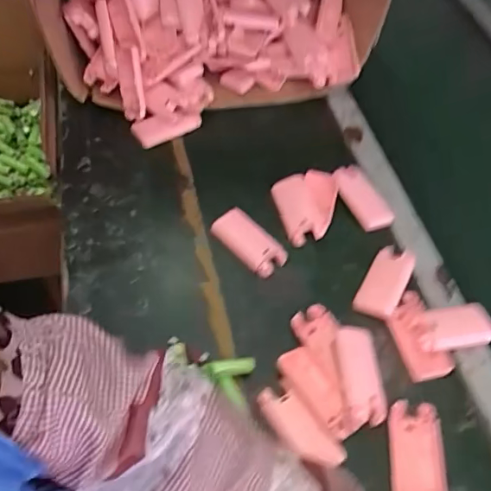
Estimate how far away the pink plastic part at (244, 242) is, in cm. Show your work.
Opposite edges: (225, 213), (281, 266)
Actual span ≈ 9.3 cm
Span in pixels = √((281 − 225)² + (266 − 213)²) = 77 px
Focal length ≈ 500 px
Depth = focal length × actual span ÷ span in pixels = 500 × 9.3 ÷ 77 = 60.4 cm
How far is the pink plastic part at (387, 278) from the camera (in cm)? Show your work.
Opposite edges: (407, 250), (374, 316)
Actual span ≈ 8.5 cm
Span in pixels = √((407 − 374)² + (316 − 250)²) = 74 px
Depth = focal length × actual span ÷ span in pixels = 500 × 8.5 ÷ 74 = 57.4 cm
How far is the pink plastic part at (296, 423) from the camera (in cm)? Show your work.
Opposite edges: (264, 389), (335, 467)
Actual span ≈ 10.0 cm
Span in pixels = √((335 − 264)² + (467 − 389)²) = 105 px
Depth = focal length × actual span ÷ span in pixels = 500 × 10.0 ÷ 105 = 47.6 cm
